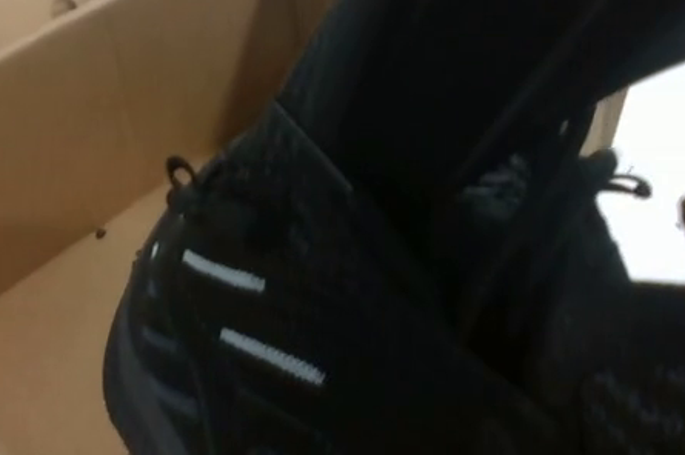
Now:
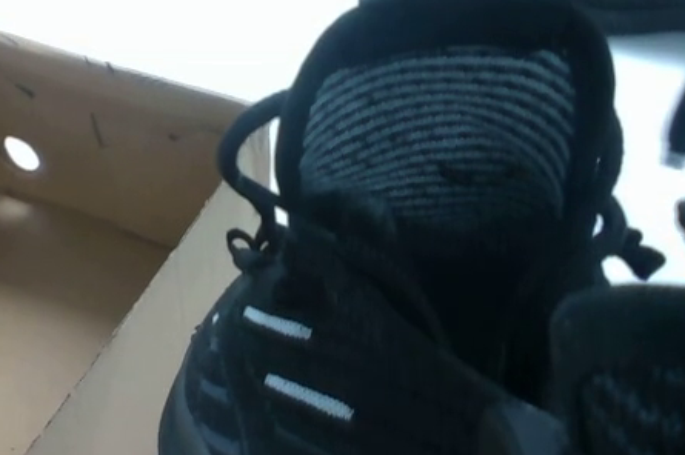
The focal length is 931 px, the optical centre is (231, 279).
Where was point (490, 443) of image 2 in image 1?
on the gripper
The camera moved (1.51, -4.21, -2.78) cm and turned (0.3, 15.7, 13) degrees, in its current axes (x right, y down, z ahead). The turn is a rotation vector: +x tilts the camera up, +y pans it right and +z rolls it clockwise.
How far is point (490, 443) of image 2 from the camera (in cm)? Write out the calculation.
Same point in image 1: it moves with the camera, so can't triangulate
Depth by eye: about 10.1 cm
